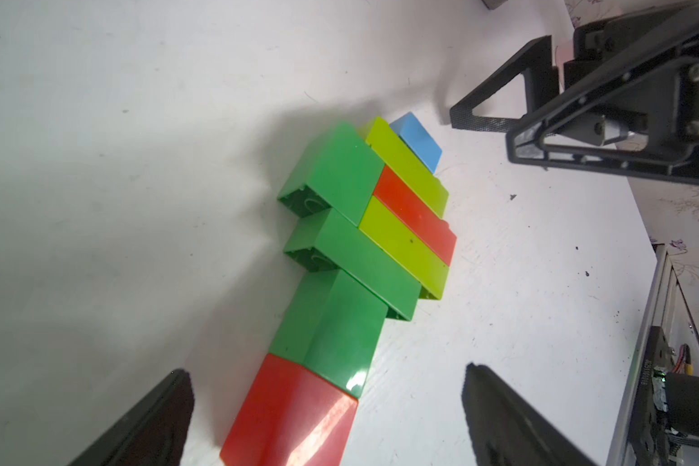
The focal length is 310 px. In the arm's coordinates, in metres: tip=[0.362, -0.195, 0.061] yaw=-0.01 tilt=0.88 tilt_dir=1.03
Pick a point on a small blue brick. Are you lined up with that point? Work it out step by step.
Small blue brick: at (408, 127)
Where the gripper would land, going straight down: (296, 366)
Gap right in the picture ~ 0.063 m
Gap up in the picture ~ 0.111 m
Picture right, in the arm's axes = (cos(yaw), sin(yaw)) = (cos(-0.01), sin(-0.01)) = (1.000, -0.010)
Picture up, in the arm's axes = (-sin(yaw), cos(yaw)) = (0.010, 1.000)
Move = gap right * picture right + gap up * picture up = 0.063 * (1.000, -0.010) + 0.111 * (0.010, 1.000) = (0.064, 0.110) m
New position = tip + move = (0.362, -0.195) + (0.064, 0.110) = (0.426, -0.085) m
Length of the move = sqrt(0.064**2 + 0.110**2) = 0.127 m
Lined up (within 0.02 m)? 0.127 >= 0.02, so no
